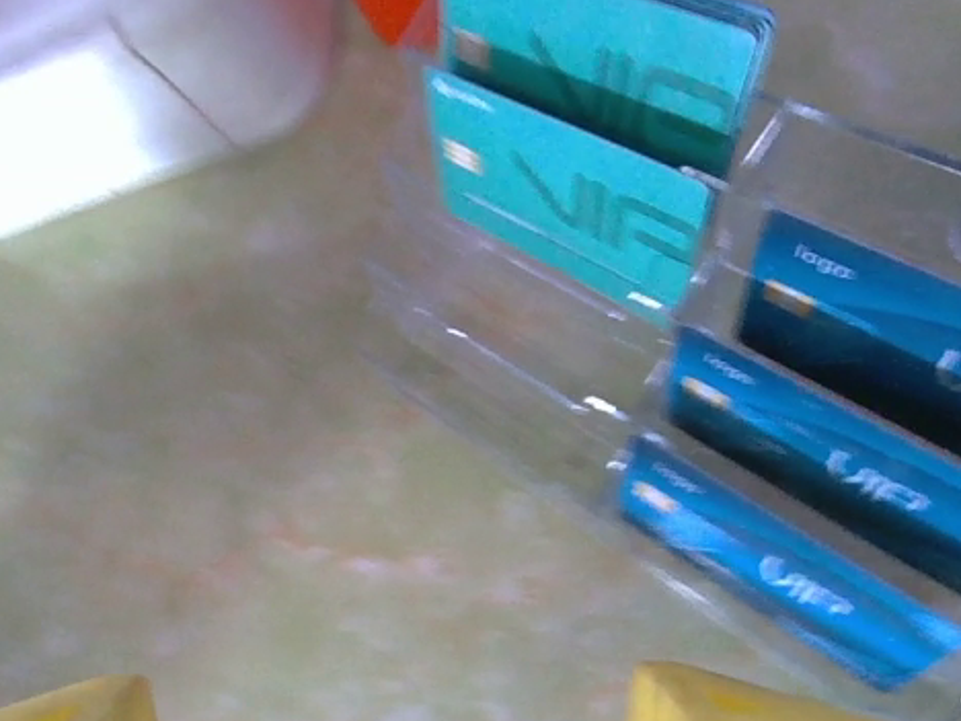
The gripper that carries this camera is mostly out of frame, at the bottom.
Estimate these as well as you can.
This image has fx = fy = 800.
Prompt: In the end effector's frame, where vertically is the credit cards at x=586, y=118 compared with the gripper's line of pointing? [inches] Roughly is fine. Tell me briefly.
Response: About 2 inches up.

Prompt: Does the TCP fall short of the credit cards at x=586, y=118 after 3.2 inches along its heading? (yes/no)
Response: Yes.

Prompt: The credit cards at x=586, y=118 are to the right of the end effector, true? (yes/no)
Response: Yes.

